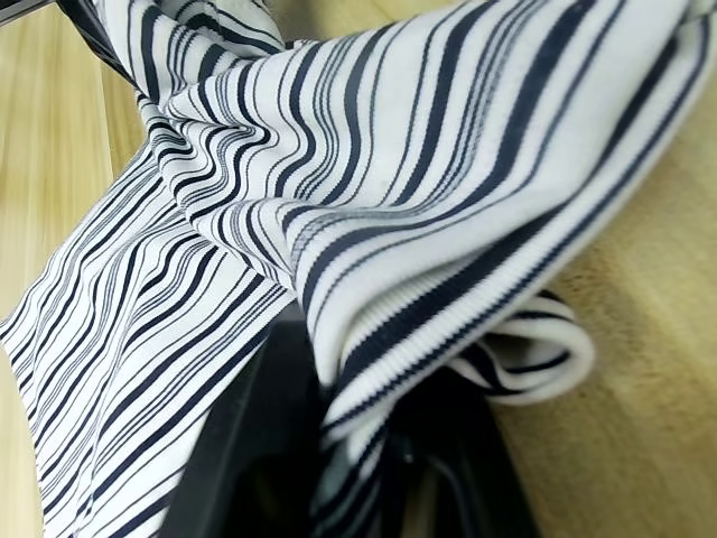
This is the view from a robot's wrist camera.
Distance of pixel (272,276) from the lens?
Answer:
104mm
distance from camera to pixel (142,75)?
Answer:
163mm
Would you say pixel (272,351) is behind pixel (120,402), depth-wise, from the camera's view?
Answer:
No
